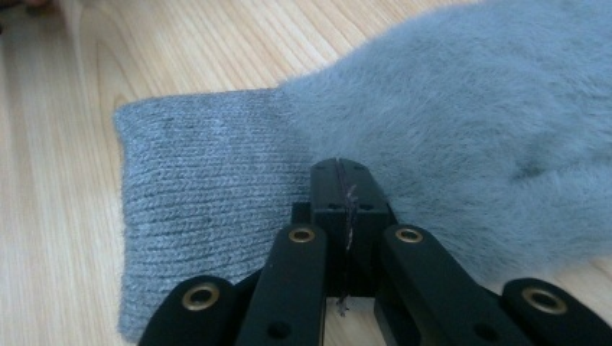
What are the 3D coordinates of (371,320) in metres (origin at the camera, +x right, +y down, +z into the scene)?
(0.019, 0.042, 0.088)

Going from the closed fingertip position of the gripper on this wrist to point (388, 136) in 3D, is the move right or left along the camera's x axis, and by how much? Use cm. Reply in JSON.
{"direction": "right", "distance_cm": 2.3}

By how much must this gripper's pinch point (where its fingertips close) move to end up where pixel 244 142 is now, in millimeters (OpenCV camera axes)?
(-32, -18, 8)

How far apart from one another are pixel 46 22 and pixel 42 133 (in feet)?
0.28

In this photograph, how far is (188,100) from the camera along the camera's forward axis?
0.13 m

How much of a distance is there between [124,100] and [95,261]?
3.18 inches

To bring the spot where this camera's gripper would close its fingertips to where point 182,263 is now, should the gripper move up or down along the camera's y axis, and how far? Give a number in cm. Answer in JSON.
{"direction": "down", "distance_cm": 2.0}

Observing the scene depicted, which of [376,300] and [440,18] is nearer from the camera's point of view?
[376,300]

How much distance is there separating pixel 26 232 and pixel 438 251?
0.16 meters

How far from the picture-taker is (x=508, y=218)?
95 mm

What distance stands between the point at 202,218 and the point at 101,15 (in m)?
0.17

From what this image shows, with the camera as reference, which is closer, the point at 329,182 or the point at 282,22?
the point at 329,182

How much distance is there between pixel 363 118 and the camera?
12.7cm

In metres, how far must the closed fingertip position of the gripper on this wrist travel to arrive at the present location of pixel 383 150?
0.03

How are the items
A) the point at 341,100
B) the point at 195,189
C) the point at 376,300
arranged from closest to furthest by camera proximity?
the point at 376,300 < the point at 195,189 < the point at 341,100

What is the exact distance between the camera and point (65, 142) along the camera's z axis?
0.488ft

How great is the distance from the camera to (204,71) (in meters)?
0.16

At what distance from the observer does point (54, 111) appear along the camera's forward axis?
0.517ft

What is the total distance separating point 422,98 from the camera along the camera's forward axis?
5.00 inches

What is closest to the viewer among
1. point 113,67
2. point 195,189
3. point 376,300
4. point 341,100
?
point 376,300

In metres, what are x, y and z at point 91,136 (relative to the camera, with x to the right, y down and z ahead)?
(-0.102, -0.017, 0.149)

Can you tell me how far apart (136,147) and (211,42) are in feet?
0.29

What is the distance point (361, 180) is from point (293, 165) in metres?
0.03

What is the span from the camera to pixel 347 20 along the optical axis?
17.2 cm

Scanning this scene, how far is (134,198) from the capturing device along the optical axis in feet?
0.33

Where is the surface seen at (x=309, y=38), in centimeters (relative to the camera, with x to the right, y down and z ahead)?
(0.2, -7.2, 16.8)

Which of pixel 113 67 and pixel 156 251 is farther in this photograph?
pixel 113 67
